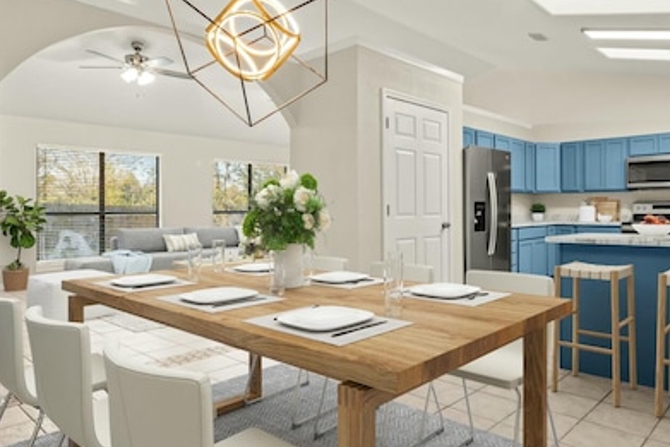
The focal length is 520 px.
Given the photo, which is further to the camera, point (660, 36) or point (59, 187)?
point (59, 187)

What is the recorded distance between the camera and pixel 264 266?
2.75 m

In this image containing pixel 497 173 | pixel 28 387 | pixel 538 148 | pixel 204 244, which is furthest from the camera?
pixel 204 244

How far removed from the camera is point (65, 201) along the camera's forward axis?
8254mm

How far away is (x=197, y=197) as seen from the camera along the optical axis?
9200 millimetres

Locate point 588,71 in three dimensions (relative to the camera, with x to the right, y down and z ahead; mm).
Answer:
(2593, -1558, 5007)

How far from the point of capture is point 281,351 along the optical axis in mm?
1354

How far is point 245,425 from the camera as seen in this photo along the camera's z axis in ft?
8.95

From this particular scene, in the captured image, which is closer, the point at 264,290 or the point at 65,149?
the point at 264,290

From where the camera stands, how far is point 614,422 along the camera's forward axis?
2494mm

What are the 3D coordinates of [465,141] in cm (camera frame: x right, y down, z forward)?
(150, -94, 579)

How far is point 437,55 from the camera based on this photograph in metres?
4.58

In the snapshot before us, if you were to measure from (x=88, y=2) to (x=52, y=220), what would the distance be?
5538mm

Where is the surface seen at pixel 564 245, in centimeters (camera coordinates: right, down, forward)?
(153, 15, 331)

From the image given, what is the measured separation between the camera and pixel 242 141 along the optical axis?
32.0 feet

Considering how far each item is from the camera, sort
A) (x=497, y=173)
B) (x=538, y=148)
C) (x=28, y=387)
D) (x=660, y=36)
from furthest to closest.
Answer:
(x=538, y=148) > (x=497, y=173) > (x=660, y=36) > (x=28, y=387)

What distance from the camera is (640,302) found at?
9.68 feet

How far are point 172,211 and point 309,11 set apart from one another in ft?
18.9

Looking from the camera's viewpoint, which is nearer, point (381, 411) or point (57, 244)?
point (381, 411)

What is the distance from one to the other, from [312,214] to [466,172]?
3.57m

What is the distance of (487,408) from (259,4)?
7.44ft

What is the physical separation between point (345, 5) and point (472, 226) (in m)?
2.66

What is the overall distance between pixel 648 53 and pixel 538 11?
5.28ft
